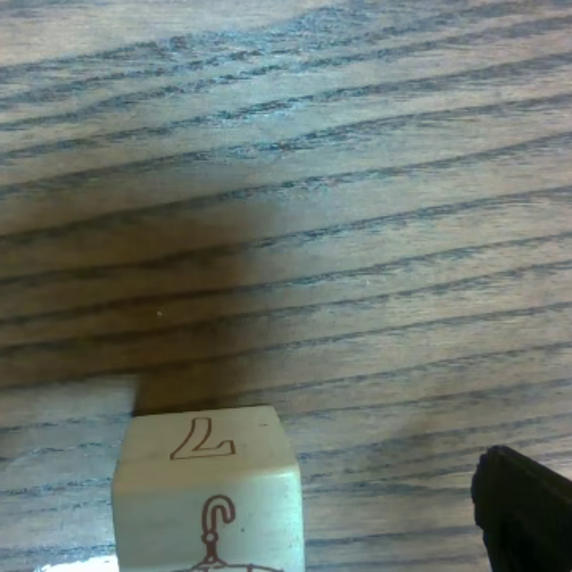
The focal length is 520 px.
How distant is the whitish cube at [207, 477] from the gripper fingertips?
Close to 1.5 centimetres.
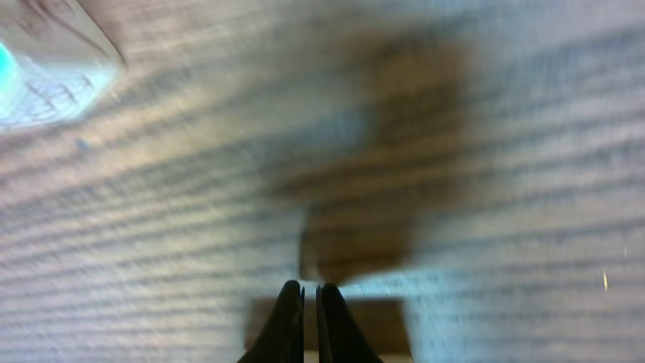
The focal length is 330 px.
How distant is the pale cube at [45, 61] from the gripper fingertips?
Close to 8.9 centimetres.
